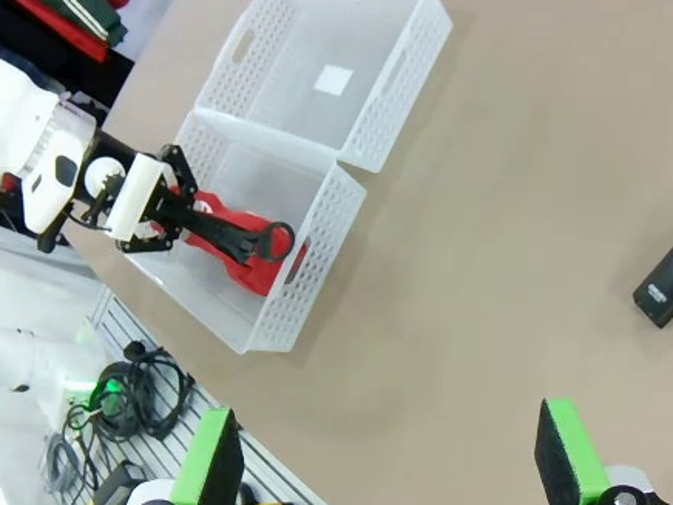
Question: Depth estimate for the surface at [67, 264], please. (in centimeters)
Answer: It's 231.3 centimeters away.

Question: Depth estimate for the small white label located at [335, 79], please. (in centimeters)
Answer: It's 66.9 centimeters away.

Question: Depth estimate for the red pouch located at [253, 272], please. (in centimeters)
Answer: It's 57.3 centimeters away.

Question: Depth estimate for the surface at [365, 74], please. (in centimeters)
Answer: It's 64.1 centimeters away.

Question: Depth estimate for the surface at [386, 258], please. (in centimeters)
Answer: It's 55.3 centimeters away.

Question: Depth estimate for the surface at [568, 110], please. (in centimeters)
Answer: It's 47.6 centimeters away.

